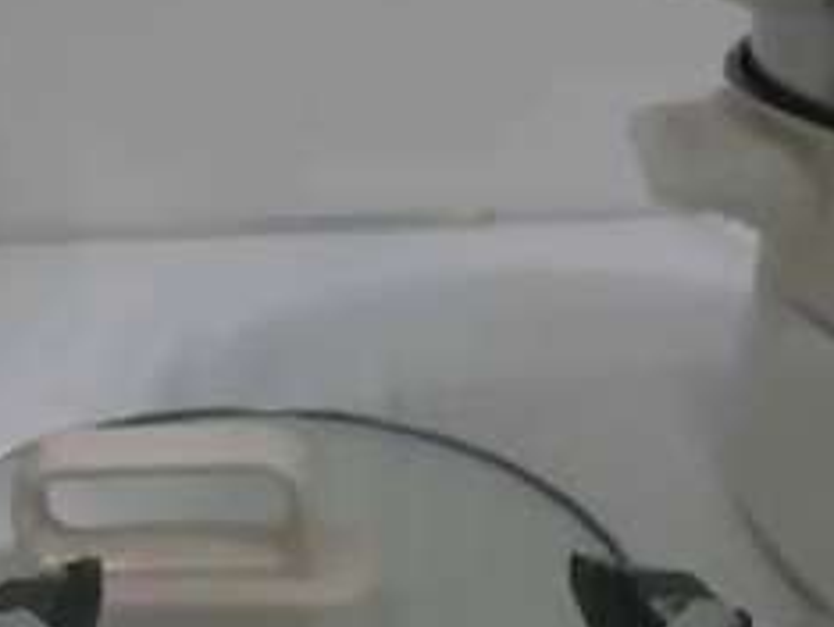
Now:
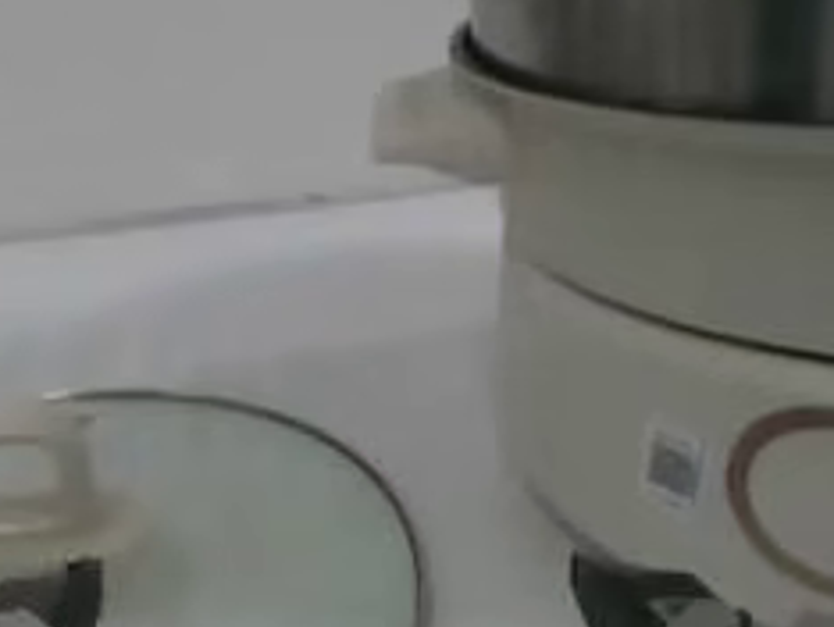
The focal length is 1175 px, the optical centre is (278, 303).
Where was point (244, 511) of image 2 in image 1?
[456, 555]
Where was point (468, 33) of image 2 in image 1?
[747, 54]
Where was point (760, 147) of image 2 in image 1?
out of view
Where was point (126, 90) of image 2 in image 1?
[300, 90]
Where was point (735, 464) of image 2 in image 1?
out of view
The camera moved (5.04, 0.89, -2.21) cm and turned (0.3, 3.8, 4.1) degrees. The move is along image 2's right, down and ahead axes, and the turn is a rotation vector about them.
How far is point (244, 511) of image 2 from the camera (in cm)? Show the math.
Same point in image 1: (456, 555)
Lens distortion: small
With the camera's turn undone = (456, 555) rotated by (-0.3, -3.8, -4.1) degrees = (395, 549)
Parallax in x = 395 - 244 = 151 px
Pixels from centre = 395 - 278 = 117 px
Depth = (focal length · move right - pixels from centre · move ahead) / parallax = (1175 · 5.04 - 117 · (-2.21)) / 151 = (5922 - (-258.57)) / 151 = 6180.57 / 151 = 40.9 cm
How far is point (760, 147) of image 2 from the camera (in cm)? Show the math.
Same point in image 1: out of view, so can't triangulate
Depth by eye ≈ 25.8 cm
